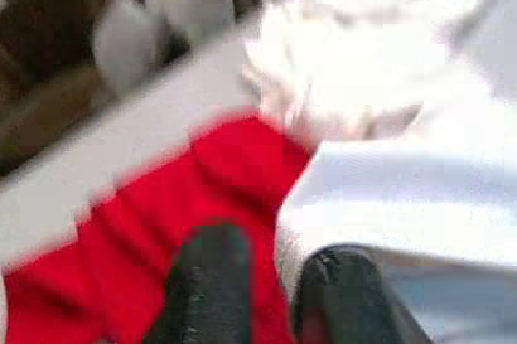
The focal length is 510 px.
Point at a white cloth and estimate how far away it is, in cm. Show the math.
Location: (349, 57)
Edges: (251, 82), (475, 21)
Size in the image = √((475 - 251)² + (82 - 21)²) = 232 px
Actual size ≈ 19.7 cm
Distance from the camera = focal length · actual size / size in the image = 510 · 19.7 / 232 = 43.3 cm
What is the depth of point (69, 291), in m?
0.335
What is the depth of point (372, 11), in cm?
46.9
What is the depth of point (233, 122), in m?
0.392
